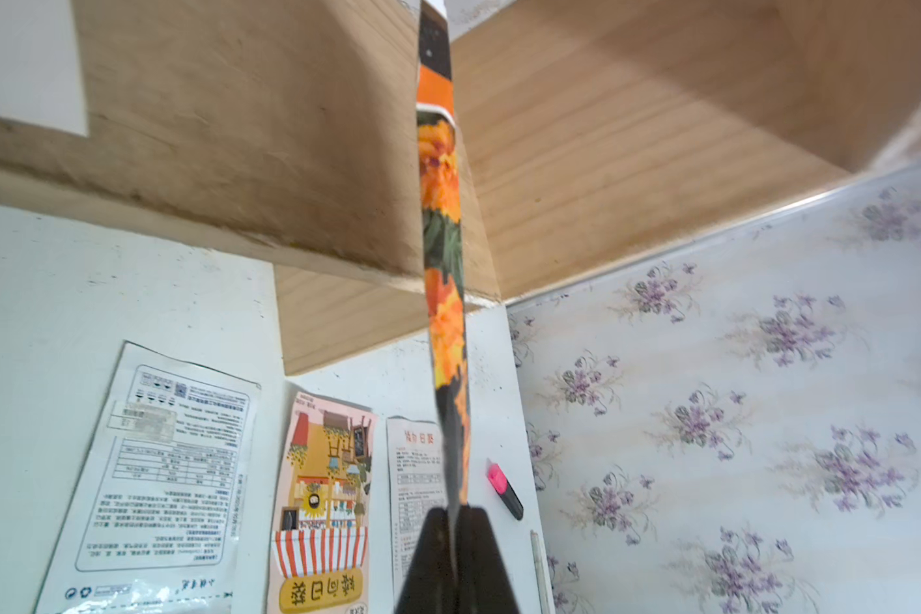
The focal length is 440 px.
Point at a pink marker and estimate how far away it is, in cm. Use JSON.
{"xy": [499, 482], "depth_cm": 65.4}
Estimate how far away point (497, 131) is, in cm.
31.9
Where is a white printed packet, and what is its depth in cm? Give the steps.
Pixel: (142, 566)
Edge pixels: (74, 491), (237, 543)
Size in the image = √((237 - 74)² + (543 - 491)²) = 171 px
Physical size ≈ 10.6 cm
Depth = focal length · physical size / size in the image = 440 · 10.6 / 171 = 27.3 cm
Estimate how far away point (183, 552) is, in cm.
27.8
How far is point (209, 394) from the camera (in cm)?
32.5
